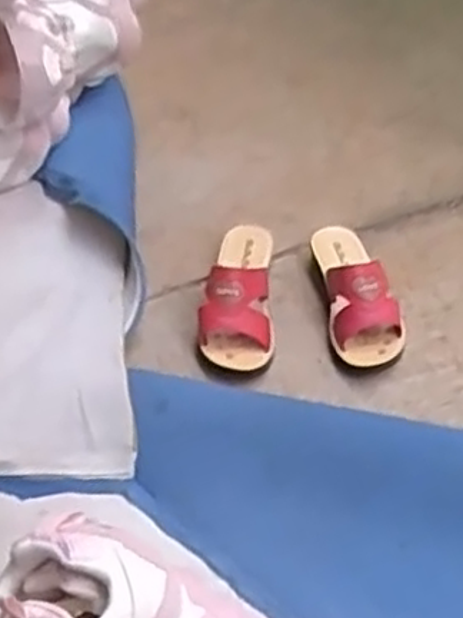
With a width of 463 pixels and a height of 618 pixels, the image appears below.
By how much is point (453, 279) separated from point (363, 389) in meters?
0.217

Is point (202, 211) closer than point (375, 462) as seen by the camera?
No

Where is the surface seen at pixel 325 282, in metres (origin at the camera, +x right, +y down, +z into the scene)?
(0.113, -0.032, 1.088)

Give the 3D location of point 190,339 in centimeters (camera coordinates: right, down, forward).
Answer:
(-4.7, 3.7, 106.5)

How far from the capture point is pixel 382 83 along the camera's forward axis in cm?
137.8

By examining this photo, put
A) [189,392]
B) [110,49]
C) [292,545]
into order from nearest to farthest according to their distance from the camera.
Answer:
[292,545], [189,392], [110,49]

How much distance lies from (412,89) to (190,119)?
0.336 meters

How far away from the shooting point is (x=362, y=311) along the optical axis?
3.332 feet

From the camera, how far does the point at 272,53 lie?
1.428 meters

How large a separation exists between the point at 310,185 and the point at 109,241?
29.3 centimetres

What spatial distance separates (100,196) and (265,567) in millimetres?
510

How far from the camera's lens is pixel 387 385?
3.280ft

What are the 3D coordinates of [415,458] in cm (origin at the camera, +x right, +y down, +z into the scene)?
(17.6, 14.4, 84.8)

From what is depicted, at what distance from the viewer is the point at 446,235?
1.185 metres

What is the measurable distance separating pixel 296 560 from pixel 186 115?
74.2cm

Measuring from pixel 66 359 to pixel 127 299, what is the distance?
0.393ft

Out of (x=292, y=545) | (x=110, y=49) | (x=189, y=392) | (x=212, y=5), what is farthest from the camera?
(x=212, y=5)

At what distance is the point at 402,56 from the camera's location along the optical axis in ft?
4.716

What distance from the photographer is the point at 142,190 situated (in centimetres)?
123.0

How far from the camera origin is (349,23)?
1.487 meters

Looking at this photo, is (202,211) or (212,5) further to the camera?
(212,5)

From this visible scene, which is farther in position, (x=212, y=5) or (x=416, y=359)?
(x=212, y=5)

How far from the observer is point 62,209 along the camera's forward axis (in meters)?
1.170
